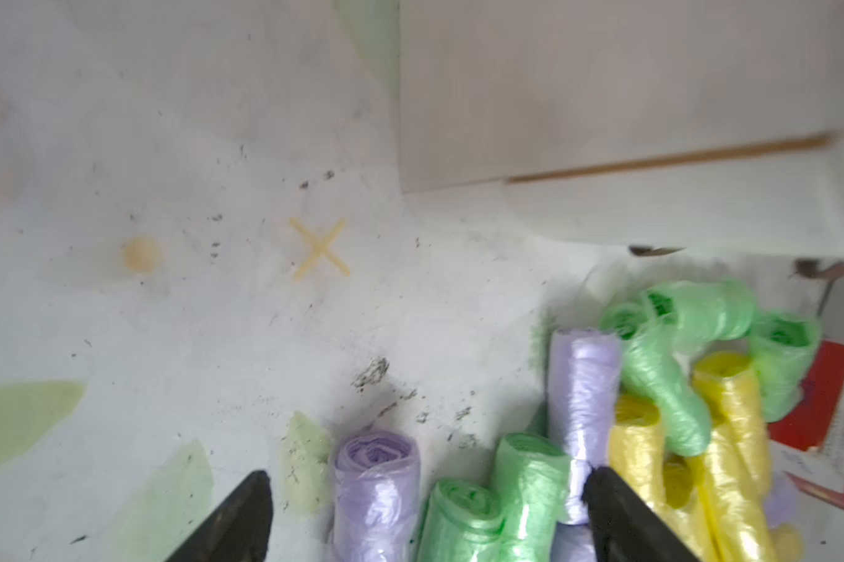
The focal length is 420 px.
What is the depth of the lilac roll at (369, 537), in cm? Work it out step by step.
True size ≈ 3.1 cm
Endpoints: (332, 535), (409, 541)
Size in the image = √((409 − 332)² + (541 − 535)²) = 77 px
Depth = focal length × true size ÷ size in the image = 420 × 3.1 ÷ 77 = 16.9 cm
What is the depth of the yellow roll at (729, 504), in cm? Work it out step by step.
True size ≈ 3.7 cm
Endpoints: (707, 512), (758, 495)
Size in the image = √((758 − 707)² + (512 − 495)²) = 54 px
Depth = focal length × true size ÷ size in the image = 420 × 3.7 ÷ 54 = 28.8 cm
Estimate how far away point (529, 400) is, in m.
0.23
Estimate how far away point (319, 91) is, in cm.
16.7
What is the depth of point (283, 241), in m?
0.17
